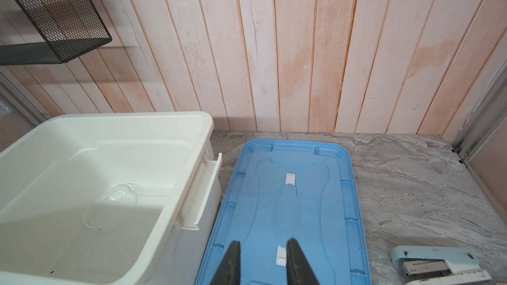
To get the blue lid at (287, 209) onto the stapler at (439, 267), is the required image direction down or up?
Down
Tell me whether the stapler at (439, 267) is left or right of the blue lid at (287, 209) in the image.
Right
Does 10 cm of forward motion overshoot the blue lid at (287, 209), in terms of where the gripper's fingertips end up?
No
